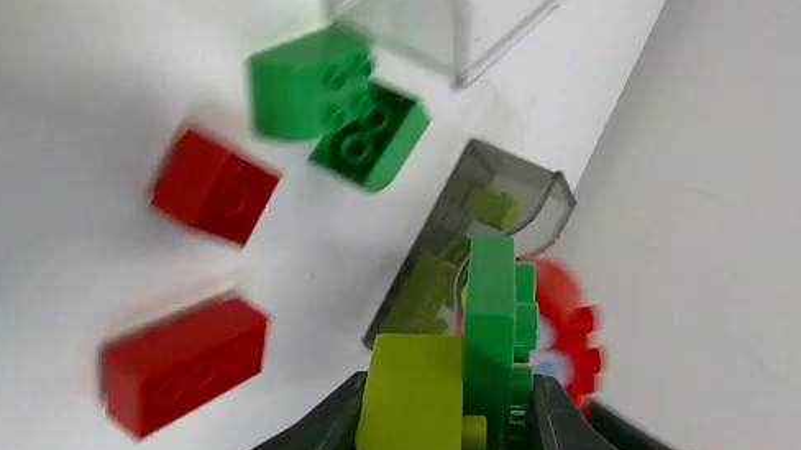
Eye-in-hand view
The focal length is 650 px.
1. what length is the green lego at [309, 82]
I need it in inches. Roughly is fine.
2 in
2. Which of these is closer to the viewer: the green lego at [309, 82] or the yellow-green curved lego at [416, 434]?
the yellow-green curved lego
